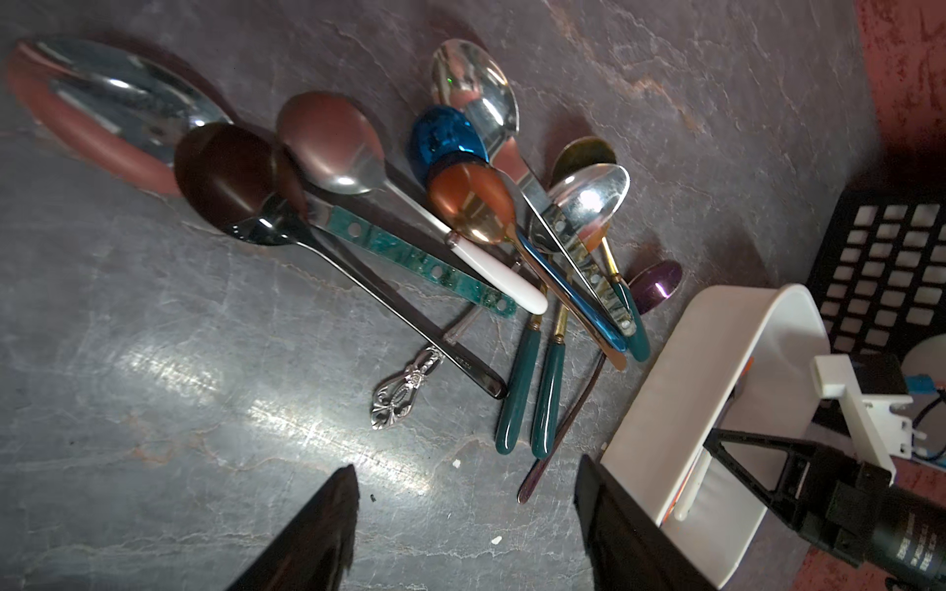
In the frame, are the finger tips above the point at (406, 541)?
Yes.
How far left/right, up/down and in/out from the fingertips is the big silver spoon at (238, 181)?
4 inches left, 3 inches up, 3 inches forward.
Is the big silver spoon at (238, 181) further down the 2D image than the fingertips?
No.
